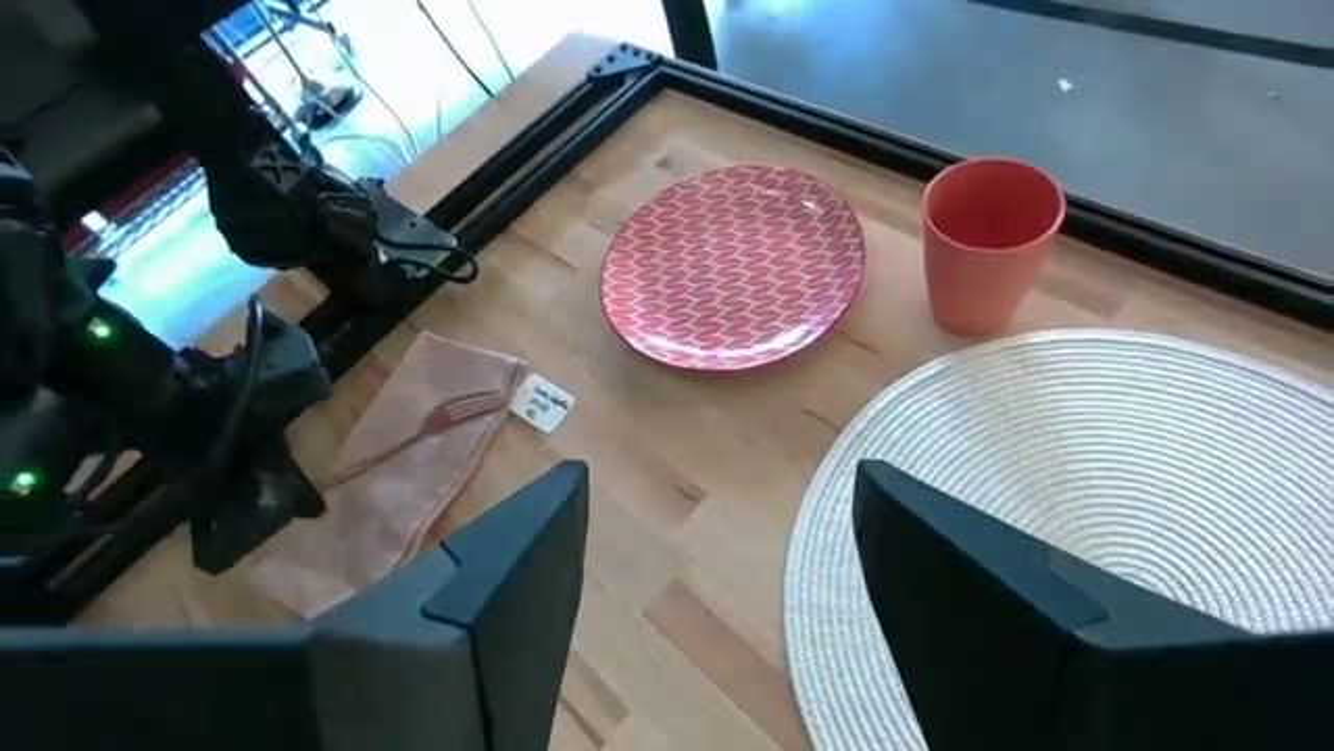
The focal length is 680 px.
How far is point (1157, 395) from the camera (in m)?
0.419
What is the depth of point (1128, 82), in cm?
164.6
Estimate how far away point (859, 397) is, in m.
0.470
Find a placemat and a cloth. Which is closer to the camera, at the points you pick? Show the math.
Placemat: pixel (1132, 441), depth: about 40.8 cm
Cloth: pixel (409, 457), depth: about 53.7 cm
Compare the depths: 40.8 < 53.7
Closer: placemat
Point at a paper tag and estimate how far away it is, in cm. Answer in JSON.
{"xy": [545, 403], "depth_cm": 53.4}
